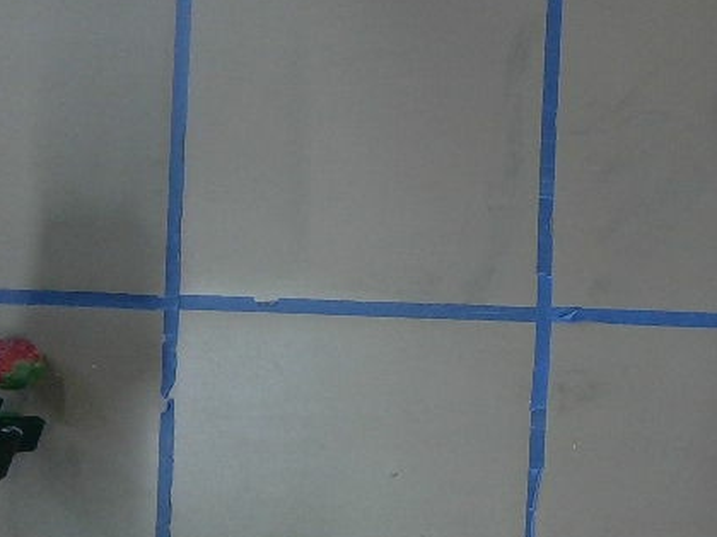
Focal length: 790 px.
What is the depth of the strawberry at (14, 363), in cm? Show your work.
True span: about 3.4 cm
Edges: (3, 340), (26, 385)
Span in pixels = sqrt((26 - 3)^2 + (385 - 340)^2) = 51 px
Distance from the camera = focal length * true span / span in pixels = 790 * 3.4 / 51 = 52.7 cm
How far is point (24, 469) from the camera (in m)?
0.52
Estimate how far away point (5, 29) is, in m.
0.52
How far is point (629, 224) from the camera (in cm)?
51.4
